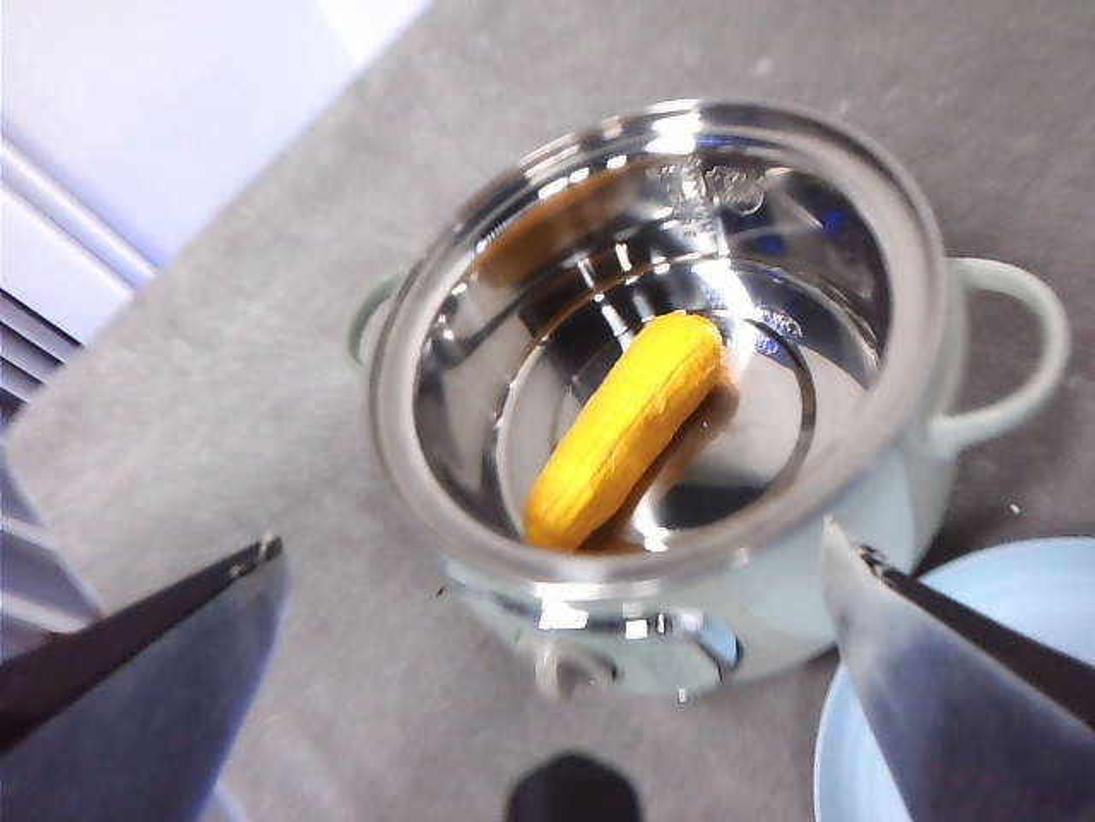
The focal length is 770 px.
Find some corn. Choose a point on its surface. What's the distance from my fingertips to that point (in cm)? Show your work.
Where the fingertips would meet: at (560, 557), depth ≈ 13.4 cm
Corn: at (623, 427), depth ≈ 34.0 cm
Forward = object depth − fingertip depth = 34.0 − 13.4 = 20.6 cm
Right of the fingertips ≈ 2.8 cm
Down from the fingertips ≈ -1.8 cm
Total distance = √(forward² + right² + down²) = √(20.6² + 2.8² + (-1.8)²) = 20.9 cm
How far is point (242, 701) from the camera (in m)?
0.11
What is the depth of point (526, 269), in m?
0.39
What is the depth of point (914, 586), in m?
0.11
